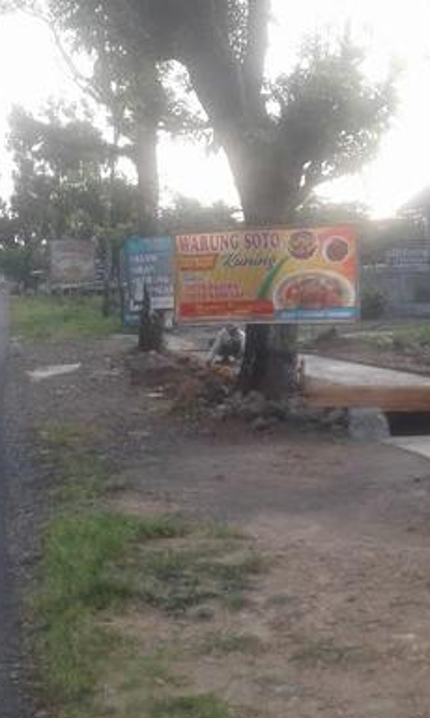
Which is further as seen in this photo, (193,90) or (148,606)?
(193,90)

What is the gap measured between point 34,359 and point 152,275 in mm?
3444

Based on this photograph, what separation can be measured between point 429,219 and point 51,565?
44.2 meters

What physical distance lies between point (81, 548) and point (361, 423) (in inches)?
245

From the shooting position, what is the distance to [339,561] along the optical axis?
835 cm

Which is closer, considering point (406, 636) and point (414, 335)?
point (406, 636)

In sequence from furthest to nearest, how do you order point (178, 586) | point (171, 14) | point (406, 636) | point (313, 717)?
point (171, 14)
point (178, 586)
point (406, 636)
point (313, 717)

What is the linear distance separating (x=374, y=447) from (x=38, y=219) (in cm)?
6223

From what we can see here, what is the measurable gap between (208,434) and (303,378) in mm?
2278

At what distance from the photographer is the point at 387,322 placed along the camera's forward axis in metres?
38.5

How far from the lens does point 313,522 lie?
9.73m

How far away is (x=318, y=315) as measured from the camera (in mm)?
16881

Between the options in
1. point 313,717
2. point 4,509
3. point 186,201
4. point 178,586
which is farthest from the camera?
point 186,201

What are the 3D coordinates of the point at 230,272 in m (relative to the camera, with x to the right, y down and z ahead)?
(0.19, -1.06, 17.01)

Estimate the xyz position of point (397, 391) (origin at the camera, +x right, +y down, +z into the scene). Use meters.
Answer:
(1.93, 0.35, 14.64)

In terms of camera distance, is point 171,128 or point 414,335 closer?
point 171,128

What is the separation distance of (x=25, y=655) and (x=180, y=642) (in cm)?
78

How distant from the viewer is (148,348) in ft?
91.7

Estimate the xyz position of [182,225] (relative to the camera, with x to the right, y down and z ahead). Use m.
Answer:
(-0.65, -2.63, 27.33)

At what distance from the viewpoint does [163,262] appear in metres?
27.5

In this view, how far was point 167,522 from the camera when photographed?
31.7 ft

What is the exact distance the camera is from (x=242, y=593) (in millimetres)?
7680

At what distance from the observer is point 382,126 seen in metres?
16.8
